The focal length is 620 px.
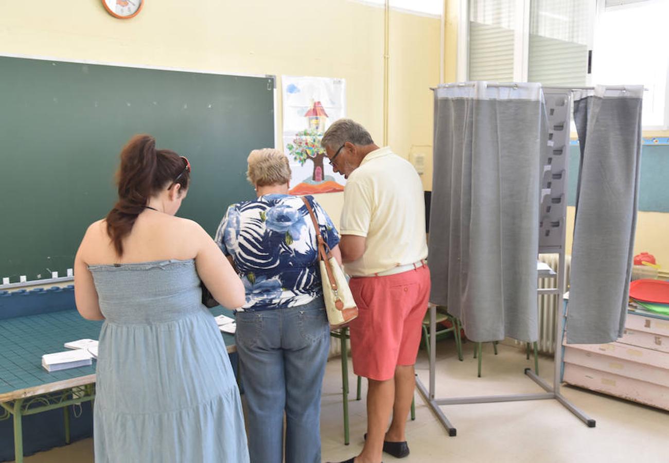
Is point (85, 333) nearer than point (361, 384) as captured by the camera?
Yes

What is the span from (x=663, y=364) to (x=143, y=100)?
3.02 meters

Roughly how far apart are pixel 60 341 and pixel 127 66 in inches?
53.7

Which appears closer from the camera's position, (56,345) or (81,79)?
(56,345)

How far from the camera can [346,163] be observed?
263 cm

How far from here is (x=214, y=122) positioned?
3.36m

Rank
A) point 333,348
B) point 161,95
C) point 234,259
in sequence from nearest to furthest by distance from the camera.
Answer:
point 234,259, point 161,95, point 333,348

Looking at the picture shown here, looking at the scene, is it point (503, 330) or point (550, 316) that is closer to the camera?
point (503, 330)

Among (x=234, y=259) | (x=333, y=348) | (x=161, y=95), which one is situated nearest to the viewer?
(x=234, y=259)

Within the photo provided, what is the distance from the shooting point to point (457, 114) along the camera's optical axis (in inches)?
117

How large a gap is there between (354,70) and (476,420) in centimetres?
227

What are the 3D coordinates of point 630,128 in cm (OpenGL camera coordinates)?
(139, 48, -291)

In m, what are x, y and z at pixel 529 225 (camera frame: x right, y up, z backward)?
(0.91, 0.03, -2.88)

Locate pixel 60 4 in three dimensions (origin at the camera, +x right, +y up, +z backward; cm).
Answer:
(-124, 103, -281)

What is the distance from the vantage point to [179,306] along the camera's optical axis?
1.78 meters

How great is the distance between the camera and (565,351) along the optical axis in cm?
370

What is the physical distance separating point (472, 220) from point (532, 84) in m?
0.69

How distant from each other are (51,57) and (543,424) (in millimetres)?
2997

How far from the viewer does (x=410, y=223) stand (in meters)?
2.56

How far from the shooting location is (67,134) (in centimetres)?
288

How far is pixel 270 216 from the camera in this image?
6.97 ft

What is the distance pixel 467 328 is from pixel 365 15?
2.20 meters

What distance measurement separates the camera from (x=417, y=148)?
177 inches
